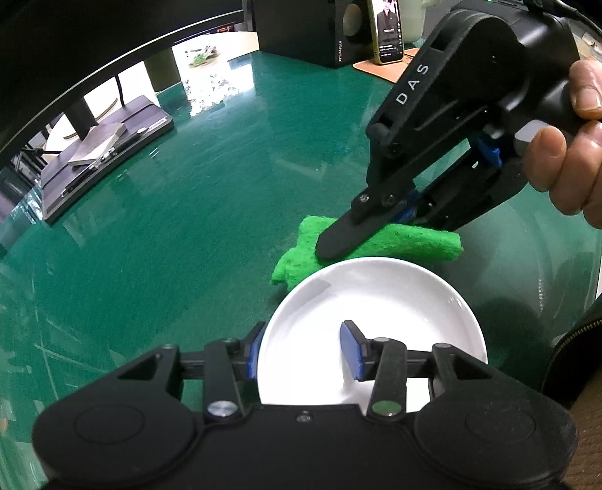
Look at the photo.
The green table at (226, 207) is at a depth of 9.4in.
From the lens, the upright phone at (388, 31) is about 13.7in away.
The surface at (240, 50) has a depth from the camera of 23.4in.
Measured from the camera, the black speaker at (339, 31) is 13.0in away.
